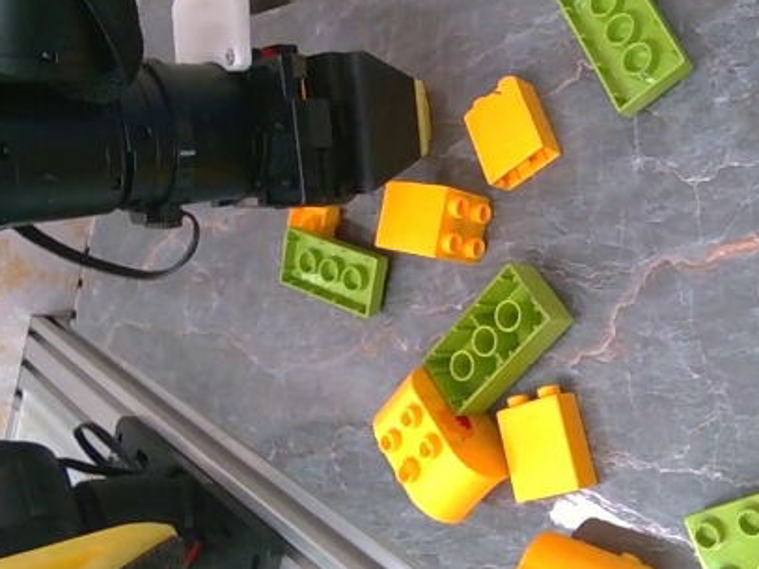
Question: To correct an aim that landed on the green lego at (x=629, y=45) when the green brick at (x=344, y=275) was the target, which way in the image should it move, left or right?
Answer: left

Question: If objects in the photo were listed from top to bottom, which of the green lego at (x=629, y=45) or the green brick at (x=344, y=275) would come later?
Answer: the green brick

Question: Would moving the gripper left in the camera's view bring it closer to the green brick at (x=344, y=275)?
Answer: yes

